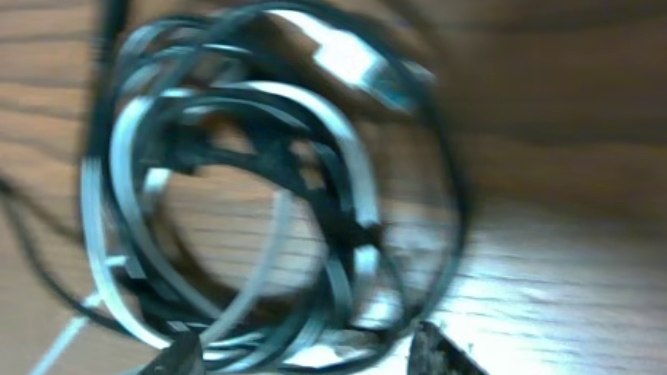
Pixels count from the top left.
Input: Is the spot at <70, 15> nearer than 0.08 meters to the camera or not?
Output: no
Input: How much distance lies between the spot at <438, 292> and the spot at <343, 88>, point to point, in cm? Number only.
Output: 6.2
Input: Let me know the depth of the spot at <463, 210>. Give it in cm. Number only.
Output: 12.7
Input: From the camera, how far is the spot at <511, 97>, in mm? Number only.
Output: 119
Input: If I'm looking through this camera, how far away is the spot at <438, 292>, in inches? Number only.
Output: 5.2
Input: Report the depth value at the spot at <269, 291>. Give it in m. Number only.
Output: 0.154
